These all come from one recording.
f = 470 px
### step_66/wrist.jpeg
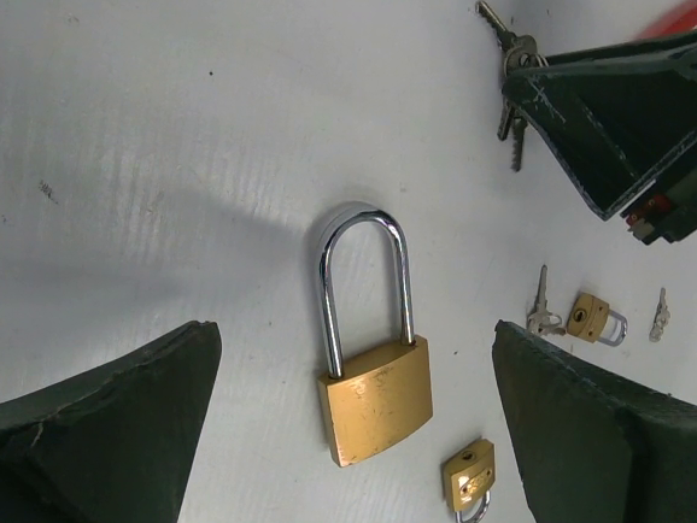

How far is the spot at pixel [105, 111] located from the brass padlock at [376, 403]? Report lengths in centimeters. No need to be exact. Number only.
15

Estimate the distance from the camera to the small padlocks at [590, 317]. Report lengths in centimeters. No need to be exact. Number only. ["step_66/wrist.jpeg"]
31

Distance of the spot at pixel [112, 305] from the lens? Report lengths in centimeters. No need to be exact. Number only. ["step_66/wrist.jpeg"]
16

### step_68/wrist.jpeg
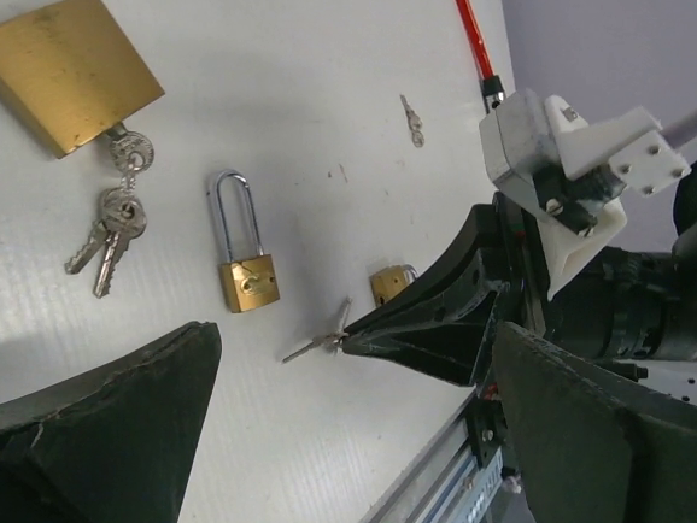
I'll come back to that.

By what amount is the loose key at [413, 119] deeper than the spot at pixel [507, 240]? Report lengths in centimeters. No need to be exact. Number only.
22

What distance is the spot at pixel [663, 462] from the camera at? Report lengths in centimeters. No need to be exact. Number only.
6

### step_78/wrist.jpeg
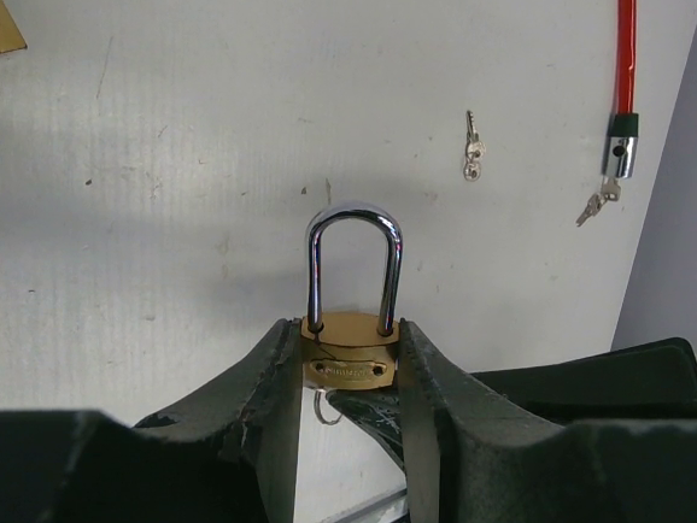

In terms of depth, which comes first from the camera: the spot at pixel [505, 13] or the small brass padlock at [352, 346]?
small brass padlock at [352, 346]

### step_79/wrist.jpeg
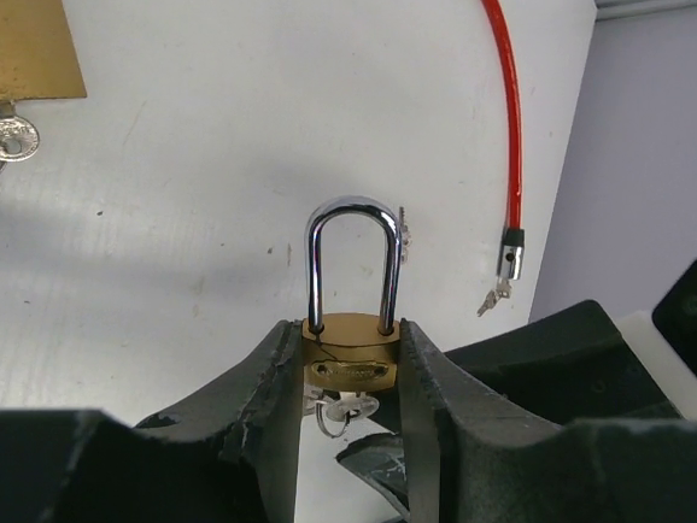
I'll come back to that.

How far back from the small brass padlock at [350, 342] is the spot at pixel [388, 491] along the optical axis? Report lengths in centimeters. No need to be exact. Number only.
4

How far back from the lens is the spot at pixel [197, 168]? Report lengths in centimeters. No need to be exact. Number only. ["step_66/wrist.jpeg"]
16

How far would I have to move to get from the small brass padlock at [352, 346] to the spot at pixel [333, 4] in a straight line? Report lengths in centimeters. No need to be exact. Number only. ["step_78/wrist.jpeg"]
19

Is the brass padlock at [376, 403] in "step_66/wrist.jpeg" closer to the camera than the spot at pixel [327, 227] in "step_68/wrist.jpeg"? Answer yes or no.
Yes

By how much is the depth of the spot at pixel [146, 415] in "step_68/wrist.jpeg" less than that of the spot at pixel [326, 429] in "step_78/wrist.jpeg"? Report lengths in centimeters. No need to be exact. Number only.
21

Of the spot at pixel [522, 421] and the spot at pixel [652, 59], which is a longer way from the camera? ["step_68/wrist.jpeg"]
spot at pixel [652, 59]

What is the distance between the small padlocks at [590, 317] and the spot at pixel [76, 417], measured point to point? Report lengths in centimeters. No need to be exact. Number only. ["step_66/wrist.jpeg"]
31

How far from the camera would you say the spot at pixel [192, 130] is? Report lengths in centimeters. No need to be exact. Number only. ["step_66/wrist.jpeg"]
16

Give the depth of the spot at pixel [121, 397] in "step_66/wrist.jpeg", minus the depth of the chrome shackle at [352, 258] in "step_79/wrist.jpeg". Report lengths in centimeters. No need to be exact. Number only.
-27

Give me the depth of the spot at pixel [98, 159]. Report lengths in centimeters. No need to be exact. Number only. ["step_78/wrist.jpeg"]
19

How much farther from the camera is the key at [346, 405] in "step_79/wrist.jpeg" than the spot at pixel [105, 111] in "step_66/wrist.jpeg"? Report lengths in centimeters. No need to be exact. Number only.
3

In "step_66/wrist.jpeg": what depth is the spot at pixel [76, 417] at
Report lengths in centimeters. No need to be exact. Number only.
8

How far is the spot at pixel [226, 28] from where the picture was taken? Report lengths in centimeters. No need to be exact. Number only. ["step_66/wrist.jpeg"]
16

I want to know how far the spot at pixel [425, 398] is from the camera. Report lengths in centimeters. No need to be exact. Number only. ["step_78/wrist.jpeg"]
9

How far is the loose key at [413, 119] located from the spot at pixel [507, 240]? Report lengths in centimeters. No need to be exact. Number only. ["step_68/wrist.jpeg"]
25

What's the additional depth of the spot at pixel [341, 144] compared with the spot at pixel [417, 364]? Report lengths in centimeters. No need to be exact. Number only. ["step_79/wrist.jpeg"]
23

